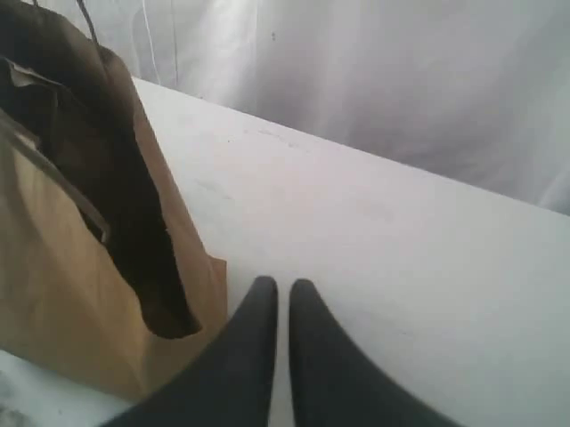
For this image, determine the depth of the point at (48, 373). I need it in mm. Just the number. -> 406
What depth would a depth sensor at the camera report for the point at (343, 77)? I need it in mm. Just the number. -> 664
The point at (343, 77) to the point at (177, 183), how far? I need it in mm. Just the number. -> 293
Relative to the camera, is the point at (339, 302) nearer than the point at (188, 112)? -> yes
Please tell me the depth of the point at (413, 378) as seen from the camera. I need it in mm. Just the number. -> 427
